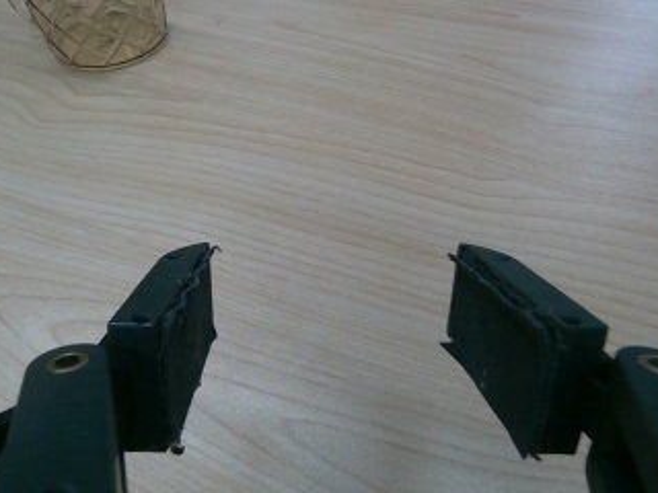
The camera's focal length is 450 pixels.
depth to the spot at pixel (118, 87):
9.1 inches.
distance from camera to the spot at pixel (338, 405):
5.4 inches.
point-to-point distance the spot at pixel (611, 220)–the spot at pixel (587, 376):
5.4 inches.
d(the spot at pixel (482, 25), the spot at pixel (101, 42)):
8.7 inches.
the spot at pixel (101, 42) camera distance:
9.1 inches.
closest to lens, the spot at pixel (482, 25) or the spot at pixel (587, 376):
The spot at pixel (587, 376).
